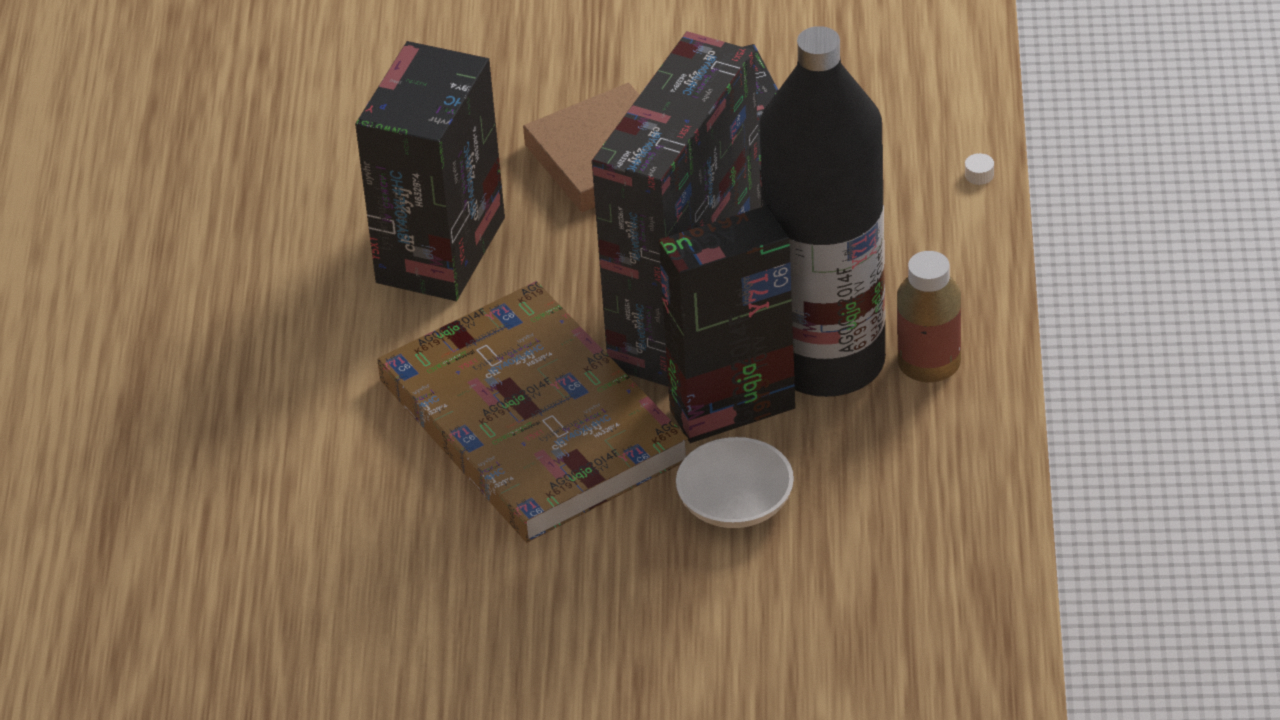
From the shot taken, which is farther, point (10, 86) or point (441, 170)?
point (10, 86)

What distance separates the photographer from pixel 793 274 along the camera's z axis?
312.0 centimetres

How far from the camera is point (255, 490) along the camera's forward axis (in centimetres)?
316.0

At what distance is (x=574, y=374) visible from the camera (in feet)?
10.489

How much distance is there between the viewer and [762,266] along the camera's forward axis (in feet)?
10.097

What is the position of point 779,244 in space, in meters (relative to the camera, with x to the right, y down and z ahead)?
(0.100, -0.083, 3.070)

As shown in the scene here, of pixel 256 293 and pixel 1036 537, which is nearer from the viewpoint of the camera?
pixel 1036 537

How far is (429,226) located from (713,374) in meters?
0.265

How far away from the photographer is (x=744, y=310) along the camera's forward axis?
3100 millimetres

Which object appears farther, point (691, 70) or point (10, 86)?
point (10, 86)

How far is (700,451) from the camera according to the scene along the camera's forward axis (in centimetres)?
313.5

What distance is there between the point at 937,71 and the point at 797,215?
420mm

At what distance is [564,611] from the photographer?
10.038ft

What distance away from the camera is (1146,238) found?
15.360 ft

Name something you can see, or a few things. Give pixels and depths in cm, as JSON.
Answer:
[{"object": "box", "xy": [671, 184], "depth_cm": 308.5}, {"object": "bottle", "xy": [929, 319], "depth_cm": 315.9}]

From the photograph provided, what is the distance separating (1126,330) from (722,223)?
5.150ft

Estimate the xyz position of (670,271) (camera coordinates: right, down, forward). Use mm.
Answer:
(22, -63, 3071)

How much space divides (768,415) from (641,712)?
0.298 meters
